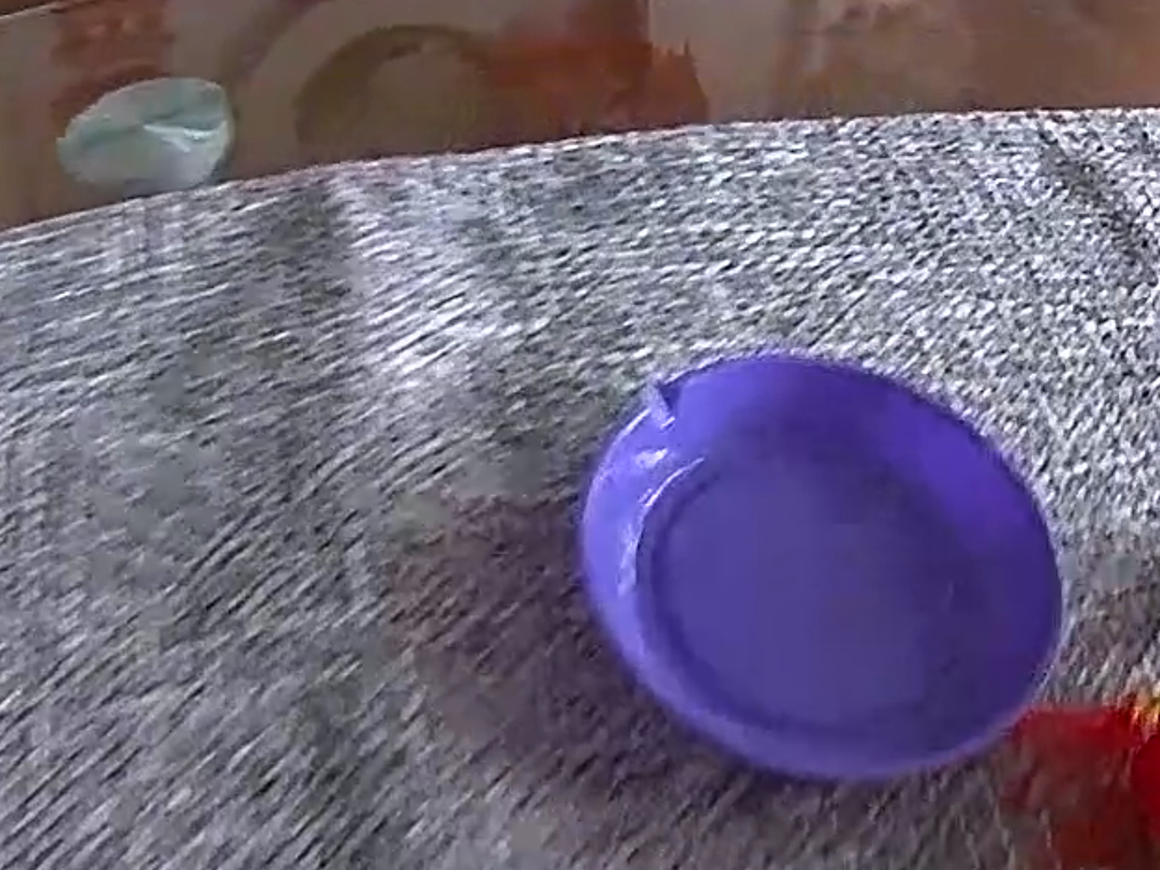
1. Do you know how wide the bowl at (818, 564) is?
Around 7.7 cm, I'd say.
2. Need depth of the bowl at (818, 564) from the camera.
18.8 cm or so.
